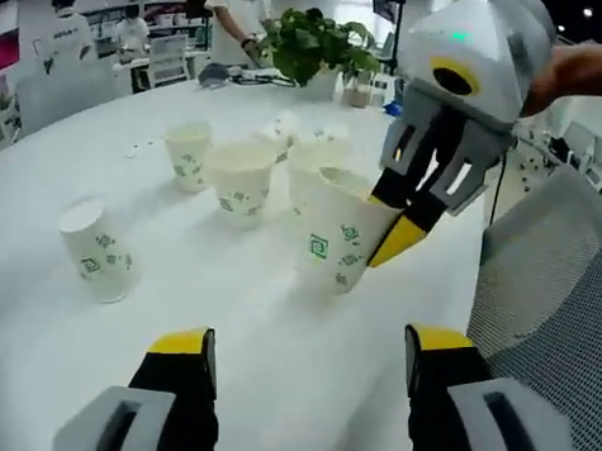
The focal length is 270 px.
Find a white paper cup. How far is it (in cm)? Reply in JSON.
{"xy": [345, 227], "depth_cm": 17.7}
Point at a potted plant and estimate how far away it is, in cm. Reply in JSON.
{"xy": [311, 47], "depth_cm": 67.8}
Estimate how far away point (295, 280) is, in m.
0.260
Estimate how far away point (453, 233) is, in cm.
34.5
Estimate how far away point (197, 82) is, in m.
1.010
